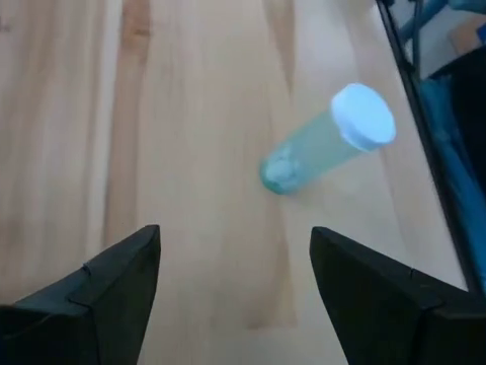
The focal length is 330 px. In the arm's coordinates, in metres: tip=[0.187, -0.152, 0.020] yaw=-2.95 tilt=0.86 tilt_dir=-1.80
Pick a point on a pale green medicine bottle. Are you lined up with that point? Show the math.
Pale green medicine bottle: pixel (322, 144)
Spot straight below the gripper: (190, 265)
Error right in the image ≈ 0.042 m
Error up in the image ≈ 0.048 m
Image right, in the arm's axes = (cos(yaw), sin(yaw)) = (cos(-2.95), sin(-2.95)) = (-0.982, -0.190)
Image up, in the arm's axes = (-sin(yaw), cos(yaw)) = (0.190, -0.982)
Move = error right * image right + error up * image up = 0.042 * (-0.982, -0.190) + 0.048 * (0.190, -0.982) = (-0.032, -0.055) m
Goal = tip + move = (0.187, -0.152) + (-0.032, -0.055) = (0.155, -0.207) m
Length of the move = sqrt((-0.032)^2 + (-0.055)^2) = 0.064 m
Lined up (within 0.02 m)? 0.064 >= 0.02, so no
